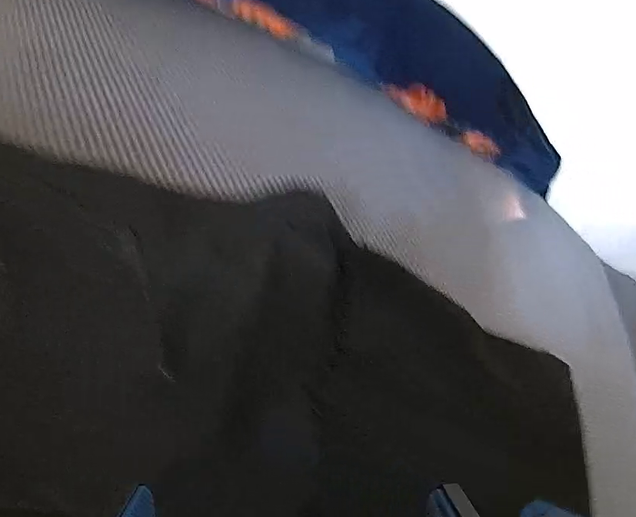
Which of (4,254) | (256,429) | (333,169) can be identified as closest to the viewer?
(4,254)

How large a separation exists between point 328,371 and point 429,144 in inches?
12.88

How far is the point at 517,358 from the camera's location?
13.45 inches

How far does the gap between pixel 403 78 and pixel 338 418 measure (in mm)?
367

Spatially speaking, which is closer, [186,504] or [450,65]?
[186,504]

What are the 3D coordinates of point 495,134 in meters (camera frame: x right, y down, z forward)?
(0.209, -0.155, 0.535)

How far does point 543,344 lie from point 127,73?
412mm

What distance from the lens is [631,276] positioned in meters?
0.83

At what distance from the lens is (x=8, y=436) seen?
127 mm

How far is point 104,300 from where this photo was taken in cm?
16.6

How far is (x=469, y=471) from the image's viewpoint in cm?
25.0

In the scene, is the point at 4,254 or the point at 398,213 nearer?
the point at 4,254

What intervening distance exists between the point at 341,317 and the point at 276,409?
0.07m

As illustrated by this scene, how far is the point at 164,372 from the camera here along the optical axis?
0.17m

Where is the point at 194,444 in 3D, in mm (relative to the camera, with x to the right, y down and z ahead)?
(-47, 69, 168)

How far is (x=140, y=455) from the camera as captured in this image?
0.15m

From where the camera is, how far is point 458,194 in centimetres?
45.8

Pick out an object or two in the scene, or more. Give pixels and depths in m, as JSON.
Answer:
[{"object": "black pants", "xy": [102, 335], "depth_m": 0.161}]
